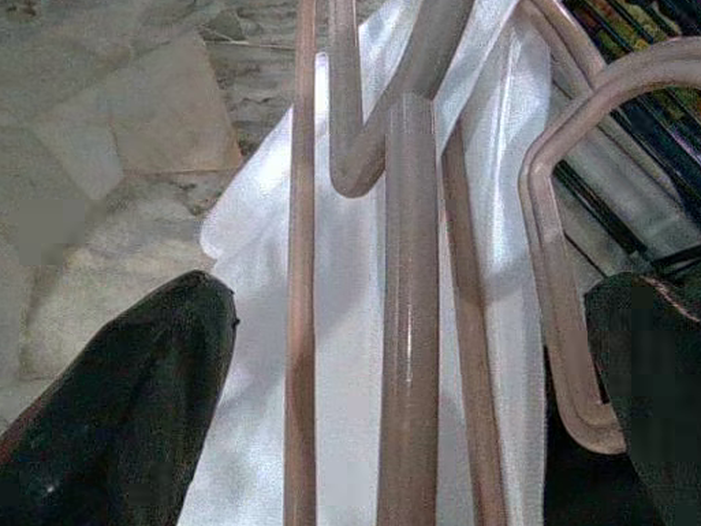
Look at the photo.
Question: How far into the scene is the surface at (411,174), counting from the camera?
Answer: around 4.0 inches

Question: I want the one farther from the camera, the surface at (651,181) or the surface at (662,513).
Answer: the surface at (651,181)

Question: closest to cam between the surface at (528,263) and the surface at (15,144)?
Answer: the surface at (528,263)

